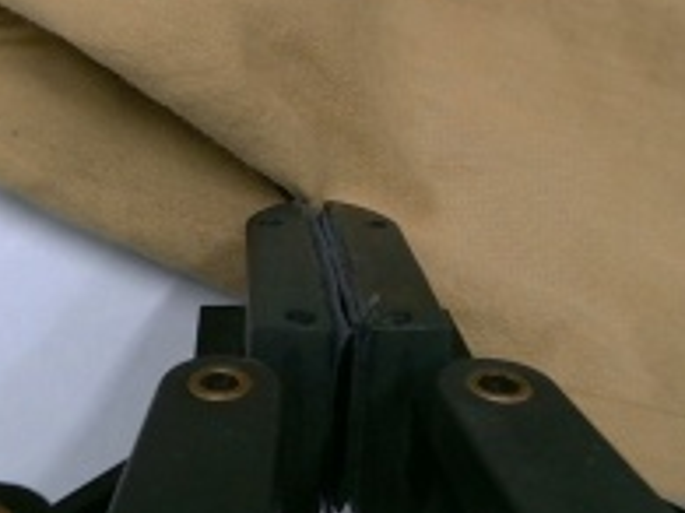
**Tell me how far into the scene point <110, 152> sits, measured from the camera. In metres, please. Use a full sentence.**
The distance between the lens and point <110, 152> is 0.128 metres.

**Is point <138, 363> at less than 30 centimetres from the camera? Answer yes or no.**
yes

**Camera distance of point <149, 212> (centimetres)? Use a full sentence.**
Along the camera's viewing axis, point <149, 212> is 12.5 centimetres out.

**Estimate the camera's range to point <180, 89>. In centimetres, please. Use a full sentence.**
The depth of point <180, 89> is 11.8 centimetres.

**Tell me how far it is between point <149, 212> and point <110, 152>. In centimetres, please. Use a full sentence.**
Taking depth into account, point <149, 212> and point <110, 152> are 1.4 centimetres apart.

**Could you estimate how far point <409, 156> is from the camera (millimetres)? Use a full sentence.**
Point <409, 156> appears at a camera distance of 148 millimetres.

